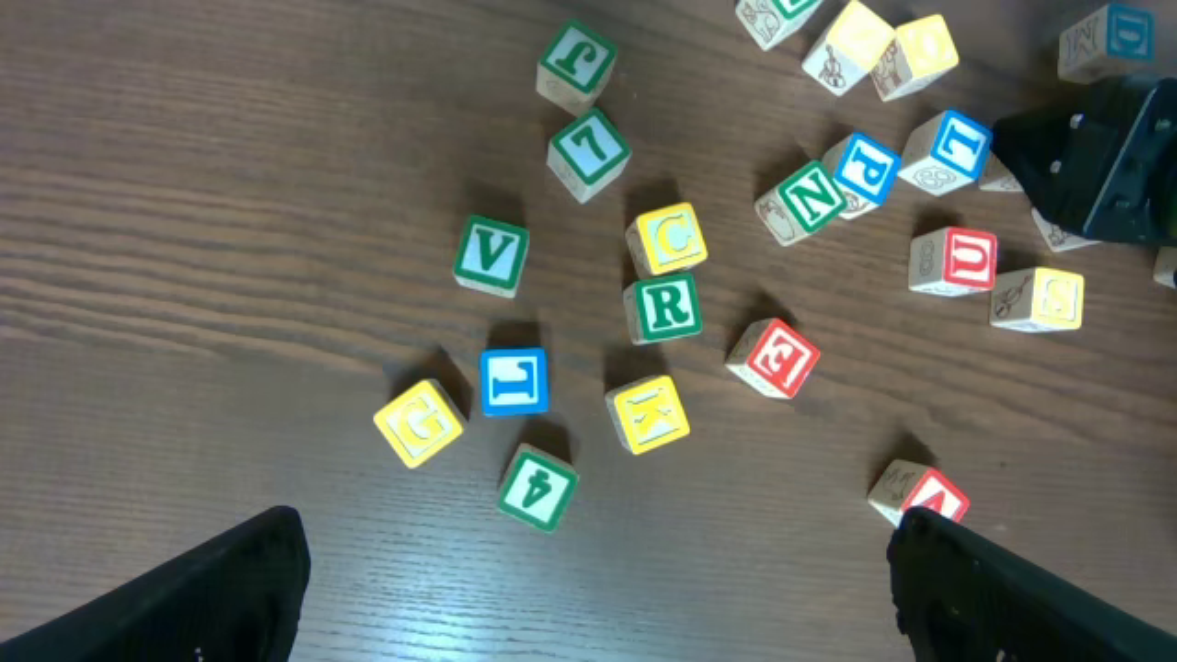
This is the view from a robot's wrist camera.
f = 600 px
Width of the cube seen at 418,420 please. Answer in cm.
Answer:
Approximately 3.2 centimetres
